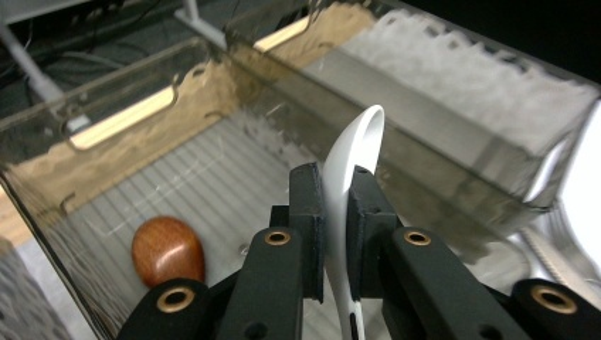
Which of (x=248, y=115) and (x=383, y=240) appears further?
(x=248, y=115)

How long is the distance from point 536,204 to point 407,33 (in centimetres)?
20.5

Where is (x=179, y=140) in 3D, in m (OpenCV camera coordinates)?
(-0.107, -0.026, 0.272)

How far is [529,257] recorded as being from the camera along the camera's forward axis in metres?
0.226

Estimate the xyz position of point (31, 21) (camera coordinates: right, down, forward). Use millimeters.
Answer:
(-1186, -655, 1351)

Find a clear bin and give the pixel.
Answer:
(176,91)

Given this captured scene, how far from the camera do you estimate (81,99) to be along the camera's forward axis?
0.199 metres

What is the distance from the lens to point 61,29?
1485mm

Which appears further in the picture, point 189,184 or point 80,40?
point 80,40

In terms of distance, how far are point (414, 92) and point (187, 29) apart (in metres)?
1.570

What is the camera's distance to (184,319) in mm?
51

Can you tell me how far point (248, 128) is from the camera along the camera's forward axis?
272 millimetres

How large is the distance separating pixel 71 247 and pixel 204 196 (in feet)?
0.295

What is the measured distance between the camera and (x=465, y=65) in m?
0.285

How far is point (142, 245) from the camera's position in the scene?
0.648 ft

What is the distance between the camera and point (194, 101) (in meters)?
0.268

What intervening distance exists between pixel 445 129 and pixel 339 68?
0.436ft

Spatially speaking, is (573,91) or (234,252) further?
(573,91)
